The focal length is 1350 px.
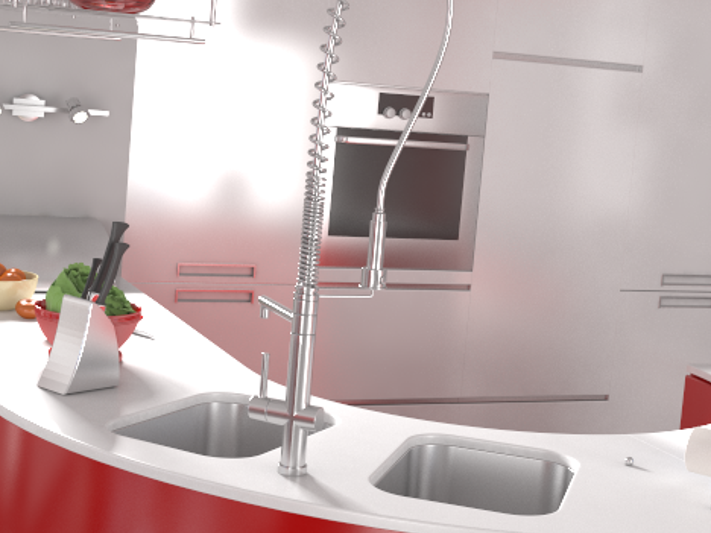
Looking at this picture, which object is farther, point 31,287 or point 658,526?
point 31,287

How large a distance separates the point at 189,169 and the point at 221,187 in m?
0.12

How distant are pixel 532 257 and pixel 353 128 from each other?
2.67 ft

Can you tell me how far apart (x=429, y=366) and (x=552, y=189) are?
29.2 inches

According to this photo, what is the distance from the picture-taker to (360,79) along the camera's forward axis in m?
4.27

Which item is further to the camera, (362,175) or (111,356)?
(362,175)

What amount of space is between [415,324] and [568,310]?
0.59 metres

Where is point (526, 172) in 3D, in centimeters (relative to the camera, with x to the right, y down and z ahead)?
(58, -32, 457)

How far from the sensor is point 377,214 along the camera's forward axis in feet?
7.27

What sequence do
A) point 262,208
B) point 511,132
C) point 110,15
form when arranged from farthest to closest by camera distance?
point 511,132 > point 262,208 > point 110,15

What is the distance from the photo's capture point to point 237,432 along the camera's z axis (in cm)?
274

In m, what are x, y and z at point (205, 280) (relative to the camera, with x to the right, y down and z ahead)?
(-0.46, 0.04, 4.18)

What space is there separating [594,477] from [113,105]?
2.14 m

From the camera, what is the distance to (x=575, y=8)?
179 inches

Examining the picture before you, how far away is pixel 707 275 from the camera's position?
493 cm

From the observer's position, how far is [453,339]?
456 centimetres

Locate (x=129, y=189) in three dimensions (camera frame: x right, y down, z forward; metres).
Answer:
(-0.68, -0.23, 4.03)

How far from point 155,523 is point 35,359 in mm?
799

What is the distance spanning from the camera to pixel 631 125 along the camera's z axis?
15.4 feet

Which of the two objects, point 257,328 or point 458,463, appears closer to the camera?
point 458,463

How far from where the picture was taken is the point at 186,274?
13.6 ft

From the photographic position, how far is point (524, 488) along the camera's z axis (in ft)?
8.30

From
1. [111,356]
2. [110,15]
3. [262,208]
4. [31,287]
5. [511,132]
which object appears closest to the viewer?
[111,356]
